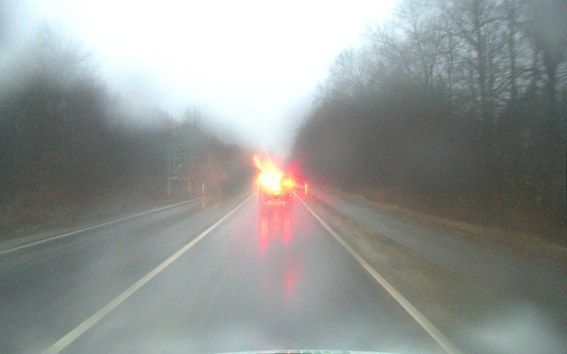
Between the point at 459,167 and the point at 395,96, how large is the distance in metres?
13.7

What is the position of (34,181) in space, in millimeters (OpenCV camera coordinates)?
(-15464, 455, 29035)

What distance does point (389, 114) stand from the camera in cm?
3642

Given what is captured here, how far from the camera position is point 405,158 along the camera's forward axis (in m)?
36.3

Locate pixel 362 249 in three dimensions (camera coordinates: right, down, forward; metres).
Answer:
(1.48, 1.43, 9.47)

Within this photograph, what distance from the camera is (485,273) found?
762 centimetres

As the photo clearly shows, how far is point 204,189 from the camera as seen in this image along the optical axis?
3872 centimetres

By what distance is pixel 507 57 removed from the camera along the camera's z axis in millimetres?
20324

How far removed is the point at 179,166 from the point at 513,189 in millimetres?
28578

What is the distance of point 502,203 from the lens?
1907cm

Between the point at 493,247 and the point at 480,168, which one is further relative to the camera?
the point at 480,168

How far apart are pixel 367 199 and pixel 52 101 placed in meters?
27.2

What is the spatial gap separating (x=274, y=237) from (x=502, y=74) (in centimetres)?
1195

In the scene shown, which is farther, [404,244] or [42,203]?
[42,203]

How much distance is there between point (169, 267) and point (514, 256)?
6.96 metres

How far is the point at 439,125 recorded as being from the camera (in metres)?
29.4

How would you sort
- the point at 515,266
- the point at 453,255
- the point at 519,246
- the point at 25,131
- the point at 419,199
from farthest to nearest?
the point at 419,199
the point at 25,131
the point at 519,246
the point at 453,255
the point at 515,266

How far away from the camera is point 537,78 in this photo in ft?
67.8

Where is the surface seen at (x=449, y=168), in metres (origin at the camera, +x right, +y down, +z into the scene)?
(8.23, -0.26, 24.35)

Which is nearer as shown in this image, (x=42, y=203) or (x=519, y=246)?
(x=519, y=246)

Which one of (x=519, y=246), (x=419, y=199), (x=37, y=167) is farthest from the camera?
(x=419, y=199)

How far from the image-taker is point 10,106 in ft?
89.1

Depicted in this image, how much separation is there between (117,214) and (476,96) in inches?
724
